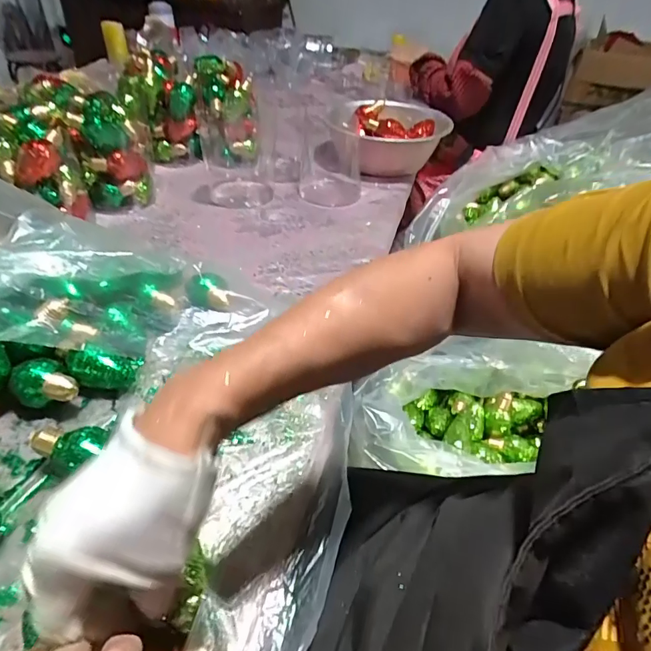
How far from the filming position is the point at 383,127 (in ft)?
2.98

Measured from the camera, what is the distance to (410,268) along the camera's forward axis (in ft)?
0.95

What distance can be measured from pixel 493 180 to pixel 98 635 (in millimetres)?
1124

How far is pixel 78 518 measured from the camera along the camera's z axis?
194mm

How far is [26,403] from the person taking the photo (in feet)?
1.53

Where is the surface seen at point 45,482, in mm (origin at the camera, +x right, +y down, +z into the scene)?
(-259, 145, 418)

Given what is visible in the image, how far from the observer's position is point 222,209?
0.85 m

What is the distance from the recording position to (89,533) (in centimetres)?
19.3

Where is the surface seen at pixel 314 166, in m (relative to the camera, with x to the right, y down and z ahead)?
(-0.025, -0.362, 1.030)

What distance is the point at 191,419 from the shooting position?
0.696 ft

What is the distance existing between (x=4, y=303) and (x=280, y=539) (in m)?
0.35

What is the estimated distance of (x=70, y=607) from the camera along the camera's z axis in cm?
20.7

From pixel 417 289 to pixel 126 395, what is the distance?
36.8 cm

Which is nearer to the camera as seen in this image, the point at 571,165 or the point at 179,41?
the point at 571,165

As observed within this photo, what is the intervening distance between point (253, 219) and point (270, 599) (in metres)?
0.63

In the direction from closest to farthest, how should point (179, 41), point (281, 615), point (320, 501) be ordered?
point (281, 615)
point (320, 501)
point (179, 41)

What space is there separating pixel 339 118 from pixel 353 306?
857 mm

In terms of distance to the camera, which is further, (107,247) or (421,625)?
(107,247)

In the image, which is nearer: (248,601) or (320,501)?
(248,601)

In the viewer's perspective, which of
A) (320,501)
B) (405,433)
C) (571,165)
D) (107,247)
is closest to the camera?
(320,501)

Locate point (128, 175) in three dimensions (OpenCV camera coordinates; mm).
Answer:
(-352, -267, 809)

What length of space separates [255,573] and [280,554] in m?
0.03

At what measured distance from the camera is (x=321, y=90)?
1590 mm
